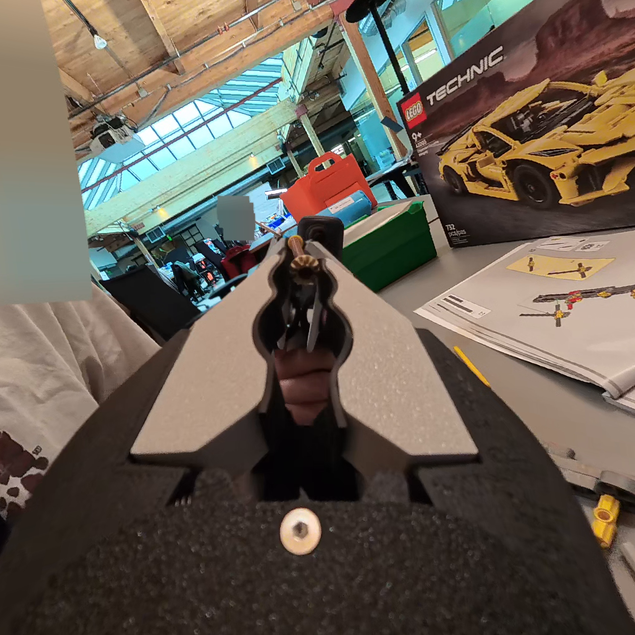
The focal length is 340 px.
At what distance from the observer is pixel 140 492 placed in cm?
5.9

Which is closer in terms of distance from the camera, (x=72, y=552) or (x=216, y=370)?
(x=72, y=552)

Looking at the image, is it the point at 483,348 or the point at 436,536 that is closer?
the point at 436,536

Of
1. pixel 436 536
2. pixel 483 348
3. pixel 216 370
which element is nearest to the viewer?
pixel 436 536

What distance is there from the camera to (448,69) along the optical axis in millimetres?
435

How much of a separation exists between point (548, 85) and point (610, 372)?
0.328 meters

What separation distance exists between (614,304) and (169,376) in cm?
34.0

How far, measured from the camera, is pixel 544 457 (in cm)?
6.6

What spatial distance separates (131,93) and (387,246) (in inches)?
206.96

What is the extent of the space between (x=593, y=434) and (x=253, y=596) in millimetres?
245

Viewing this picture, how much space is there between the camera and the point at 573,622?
0.045 m

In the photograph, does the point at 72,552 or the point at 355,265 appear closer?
the point at 72,552

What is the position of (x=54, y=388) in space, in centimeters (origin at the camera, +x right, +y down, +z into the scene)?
(-21.3, 5.6, 26.9)

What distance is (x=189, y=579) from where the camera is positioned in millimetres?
47

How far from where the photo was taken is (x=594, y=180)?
38.4 centimetres

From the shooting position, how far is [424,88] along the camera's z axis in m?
0.477

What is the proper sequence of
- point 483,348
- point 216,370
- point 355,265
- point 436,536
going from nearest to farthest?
point 436,536
point 216,370
point 483,348
point 355,265

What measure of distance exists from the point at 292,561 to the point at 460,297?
437mm

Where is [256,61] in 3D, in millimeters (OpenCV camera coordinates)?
(-858, -3566, 4451)

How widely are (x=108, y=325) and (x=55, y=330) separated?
0.074 metres

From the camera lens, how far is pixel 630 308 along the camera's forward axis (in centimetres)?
26.7

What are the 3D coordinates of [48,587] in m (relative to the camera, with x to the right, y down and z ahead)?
(-0.037, 0.037, 0.048)

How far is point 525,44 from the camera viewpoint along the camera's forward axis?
360mm
